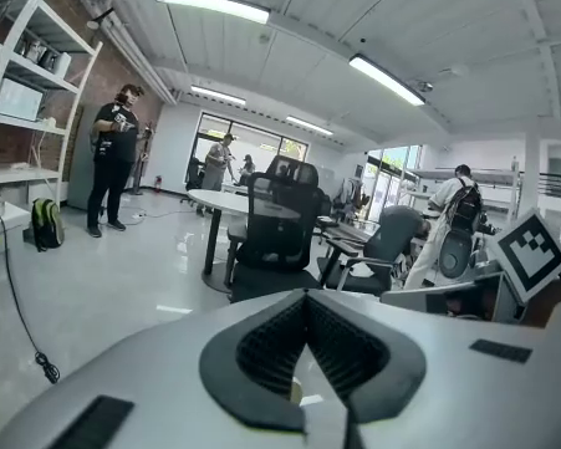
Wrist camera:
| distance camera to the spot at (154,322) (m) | 1.00 |
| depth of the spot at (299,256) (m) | 1.22 |
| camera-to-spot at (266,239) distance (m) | 1.16 |
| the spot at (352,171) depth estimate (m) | 4.85 |
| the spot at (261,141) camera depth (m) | 4.79 |
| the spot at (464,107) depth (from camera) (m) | 1.69 |
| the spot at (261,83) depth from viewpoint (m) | 3.08 |
